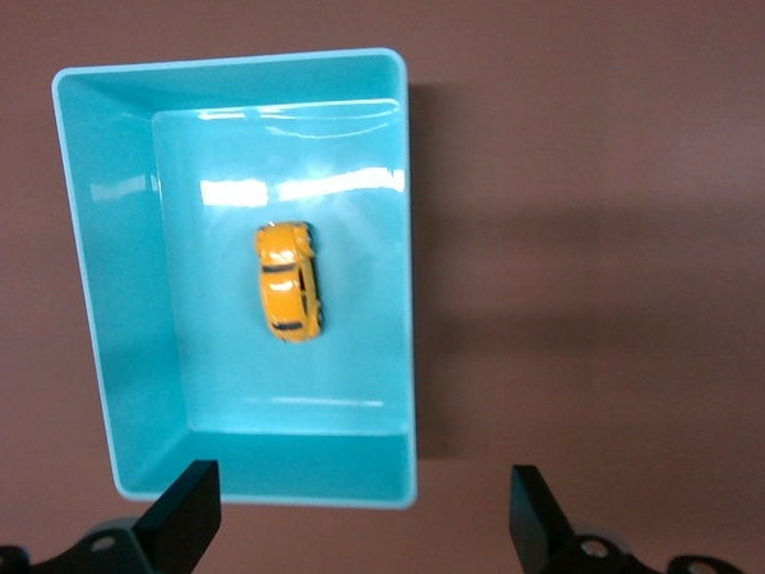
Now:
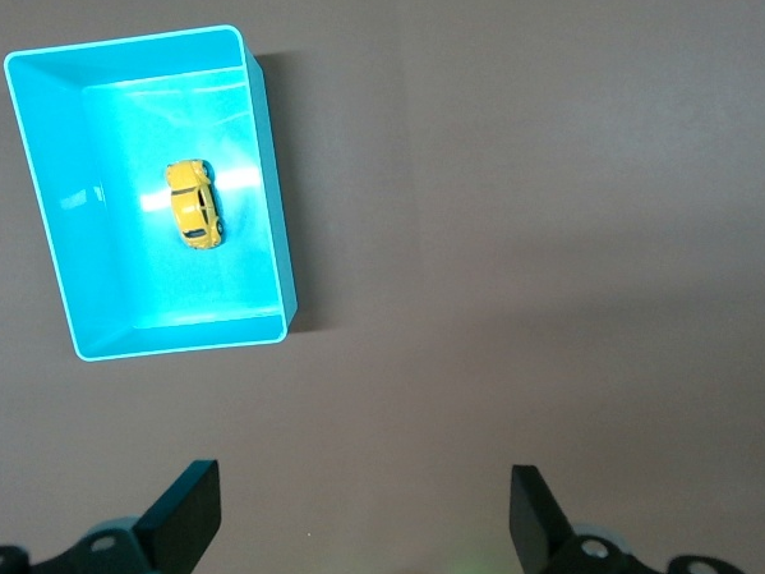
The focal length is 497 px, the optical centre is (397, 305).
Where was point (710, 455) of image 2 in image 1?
out of view
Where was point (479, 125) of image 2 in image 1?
[706, 208]
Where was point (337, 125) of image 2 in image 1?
[502, 192]
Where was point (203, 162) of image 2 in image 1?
[308, 228]
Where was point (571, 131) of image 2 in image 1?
out of view
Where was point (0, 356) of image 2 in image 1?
[18, 446]
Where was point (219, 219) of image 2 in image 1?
[320, 305]
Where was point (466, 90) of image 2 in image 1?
[696, 156]
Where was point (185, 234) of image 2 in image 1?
[275, 325]
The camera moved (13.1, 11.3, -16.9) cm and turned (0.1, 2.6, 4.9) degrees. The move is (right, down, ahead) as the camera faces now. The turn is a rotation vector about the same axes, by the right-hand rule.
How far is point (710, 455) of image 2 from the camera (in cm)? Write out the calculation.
Match in image 1: out of view, so can't triangulate
Depth by eye ≈ 67.8 cm
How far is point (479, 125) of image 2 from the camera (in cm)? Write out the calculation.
Match in image 1: (706, 208)
Lens distortion: small
Corrected for the turn = (706, 208) rotated by (-0.1, -2.6, -4.9) degrees = (666, 187)
Parallax in x = 666 − 479 = 187 px
Pixels from centre = 666 − 397 = 269 px
Depth = (focal length × move right − pixels from centre × move ahead) / parallax = (497 × 13.1 − 269 × (-16.9)) / 187 = (6510.7 − (-4546.1)) / 187 = 11056.8 / 187 = 59.1 cm
